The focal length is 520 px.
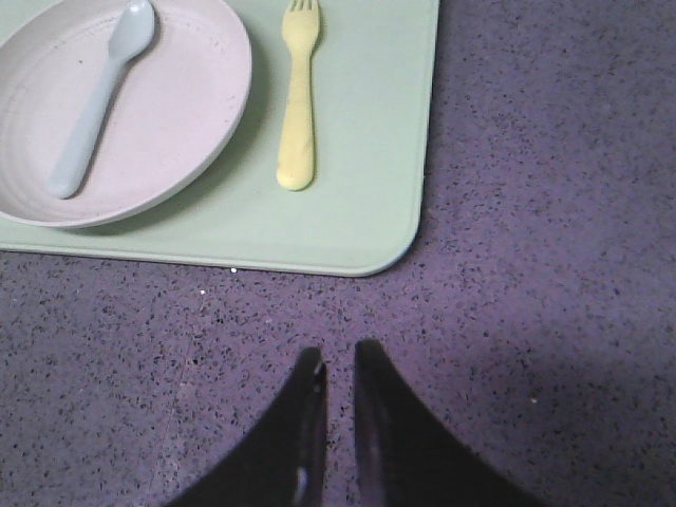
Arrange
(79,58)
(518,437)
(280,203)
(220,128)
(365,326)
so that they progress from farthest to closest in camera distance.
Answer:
(79,58)
(220,128)
(280,203)
(365,326)
(518,437)

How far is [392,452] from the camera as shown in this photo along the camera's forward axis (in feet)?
0.236

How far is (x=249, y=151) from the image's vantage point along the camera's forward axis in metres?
0.327

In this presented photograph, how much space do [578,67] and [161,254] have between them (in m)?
0.271

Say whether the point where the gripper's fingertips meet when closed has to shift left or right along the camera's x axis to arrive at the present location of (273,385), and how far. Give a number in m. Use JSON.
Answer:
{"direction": "left", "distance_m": 0.034}

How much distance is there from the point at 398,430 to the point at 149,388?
0.749ft

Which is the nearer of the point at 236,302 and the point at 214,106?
the point at 236,302

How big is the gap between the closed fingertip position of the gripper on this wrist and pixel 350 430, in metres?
0.146

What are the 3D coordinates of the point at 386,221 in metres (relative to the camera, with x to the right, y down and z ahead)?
(0.029, -0.011, 0.291)

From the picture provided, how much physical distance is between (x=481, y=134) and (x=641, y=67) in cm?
10.3

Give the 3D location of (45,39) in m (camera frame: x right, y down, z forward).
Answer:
(-0.207, -0.145, 0.376)

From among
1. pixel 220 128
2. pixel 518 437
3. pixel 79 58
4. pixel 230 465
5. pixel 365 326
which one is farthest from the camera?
pixel 79 58

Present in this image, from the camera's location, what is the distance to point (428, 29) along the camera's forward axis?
0.340 m

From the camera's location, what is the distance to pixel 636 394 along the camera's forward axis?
0.780 feet

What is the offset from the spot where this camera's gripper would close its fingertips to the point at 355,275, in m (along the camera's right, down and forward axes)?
(0.008, -0.014, 0.155)

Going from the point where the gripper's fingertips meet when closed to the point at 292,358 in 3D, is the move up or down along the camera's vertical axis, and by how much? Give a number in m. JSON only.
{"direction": "down", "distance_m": 0.029}

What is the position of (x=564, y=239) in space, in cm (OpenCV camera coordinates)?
(12.0, -0.1, 27.3)

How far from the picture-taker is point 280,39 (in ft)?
1.193

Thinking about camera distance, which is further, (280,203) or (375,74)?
(375,74)

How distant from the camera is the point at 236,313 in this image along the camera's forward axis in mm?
284

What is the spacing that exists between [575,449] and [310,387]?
190 mm

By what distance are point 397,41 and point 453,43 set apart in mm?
36

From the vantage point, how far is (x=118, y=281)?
30.3 cm

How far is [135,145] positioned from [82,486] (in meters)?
0.198

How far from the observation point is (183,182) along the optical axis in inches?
11.48

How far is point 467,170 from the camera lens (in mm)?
299

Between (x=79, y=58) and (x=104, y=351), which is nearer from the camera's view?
(x=104, y=351)
